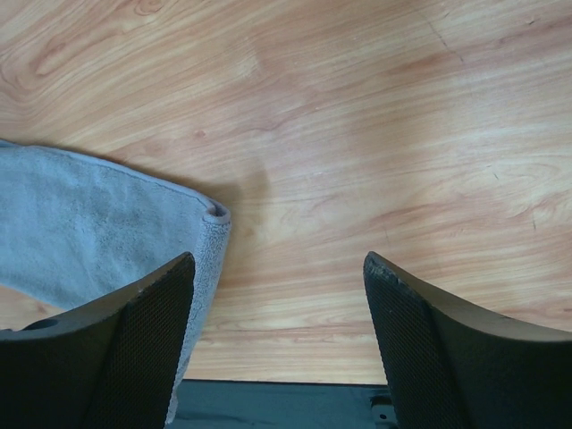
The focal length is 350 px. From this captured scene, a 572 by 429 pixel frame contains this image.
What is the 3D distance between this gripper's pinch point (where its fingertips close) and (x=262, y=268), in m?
0.161

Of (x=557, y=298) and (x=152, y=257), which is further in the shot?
(x=152, y=257)

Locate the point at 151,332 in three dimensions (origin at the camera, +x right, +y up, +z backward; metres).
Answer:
(-0.037, -0.034, -0.098)

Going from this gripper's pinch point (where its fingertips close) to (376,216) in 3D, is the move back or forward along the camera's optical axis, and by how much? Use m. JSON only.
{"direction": "forward", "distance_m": 0.103}

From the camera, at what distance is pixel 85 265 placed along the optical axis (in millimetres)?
359

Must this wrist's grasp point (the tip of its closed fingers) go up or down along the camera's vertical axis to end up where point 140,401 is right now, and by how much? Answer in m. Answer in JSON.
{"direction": "down", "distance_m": 0.030}

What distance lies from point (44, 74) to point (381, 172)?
299mm

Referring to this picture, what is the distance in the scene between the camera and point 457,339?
0.071 meters

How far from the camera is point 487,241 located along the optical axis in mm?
233

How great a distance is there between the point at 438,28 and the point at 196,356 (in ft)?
1.245

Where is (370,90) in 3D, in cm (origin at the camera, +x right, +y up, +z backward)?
(5.6, 7.8, -22.0)

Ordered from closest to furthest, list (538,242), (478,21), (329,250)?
(478,21) → (538,242) → (329,250)

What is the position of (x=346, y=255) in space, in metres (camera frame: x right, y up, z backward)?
(0.051, -0.033, -0.274)

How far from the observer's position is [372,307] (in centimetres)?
13.6

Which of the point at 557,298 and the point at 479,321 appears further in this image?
the point at 557,298

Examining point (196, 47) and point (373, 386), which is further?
point (373, 386)

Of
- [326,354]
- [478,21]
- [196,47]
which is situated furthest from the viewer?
[326,354]

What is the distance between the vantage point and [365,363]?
31.2 cm

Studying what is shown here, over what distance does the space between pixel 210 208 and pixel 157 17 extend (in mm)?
144

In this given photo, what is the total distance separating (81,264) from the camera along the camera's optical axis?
0.361 m

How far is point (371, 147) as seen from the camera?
234mm

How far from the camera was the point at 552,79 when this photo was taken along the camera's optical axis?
7.38 inches

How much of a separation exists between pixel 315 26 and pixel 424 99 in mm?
82

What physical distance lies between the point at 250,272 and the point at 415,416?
0.752ft

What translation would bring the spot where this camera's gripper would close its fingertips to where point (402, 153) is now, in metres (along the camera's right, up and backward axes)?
(0.081, 0.060, -0.080)

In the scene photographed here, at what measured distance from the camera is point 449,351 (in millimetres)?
74

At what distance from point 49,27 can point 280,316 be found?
31.5cm
